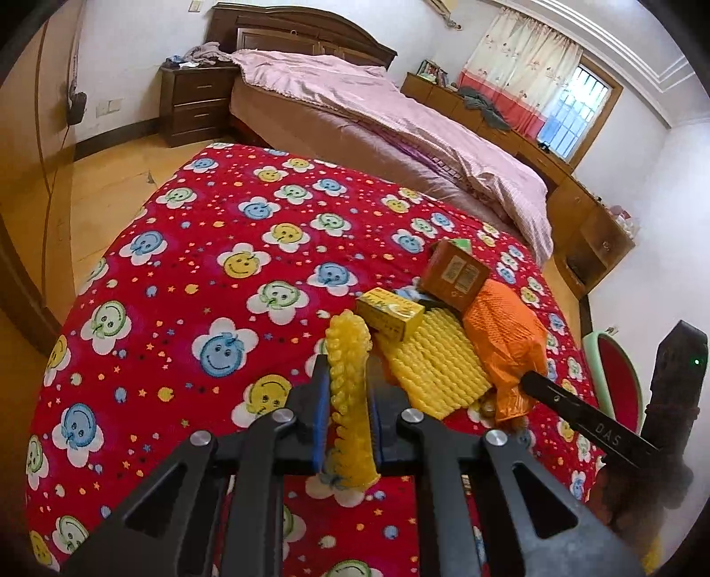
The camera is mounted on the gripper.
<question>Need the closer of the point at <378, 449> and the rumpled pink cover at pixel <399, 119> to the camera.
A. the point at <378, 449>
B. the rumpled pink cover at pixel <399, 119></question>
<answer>A</answer>
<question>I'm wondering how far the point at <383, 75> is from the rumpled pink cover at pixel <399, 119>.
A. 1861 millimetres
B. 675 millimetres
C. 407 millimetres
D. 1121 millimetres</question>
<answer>A</answer>
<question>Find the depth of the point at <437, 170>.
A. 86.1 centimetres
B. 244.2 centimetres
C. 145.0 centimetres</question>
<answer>A</answer>
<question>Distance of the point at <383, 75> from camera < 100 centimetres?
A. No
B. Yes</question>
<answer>A</answer>
